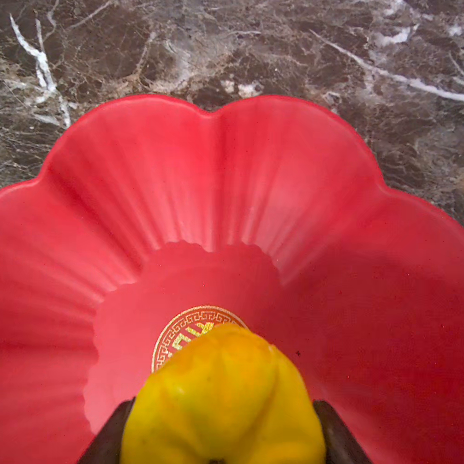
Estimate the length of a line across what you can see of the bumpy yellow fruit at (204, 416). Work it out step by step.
Real size ≈ 4.5 cm
Edges: (129, 416), (316, 416)
Apparent size = 316 - 129 = 187 px
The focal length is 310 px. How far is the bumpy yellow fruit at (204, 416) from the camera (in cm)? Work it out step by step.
Distance from the camera = focal length * real size / apparent size = 310 * 4.5 / 187 = 7.5 cm
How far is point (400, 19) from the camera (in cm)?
21.6
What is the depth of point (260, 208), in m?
0.172
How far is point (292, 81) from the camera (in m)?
0.211
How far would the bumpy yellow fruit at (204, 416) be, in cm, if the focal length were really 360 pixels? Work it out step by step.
Distance from the camera = focal length * real size / apparent size = 360 * 4.5 / 187 = 8.7 cm
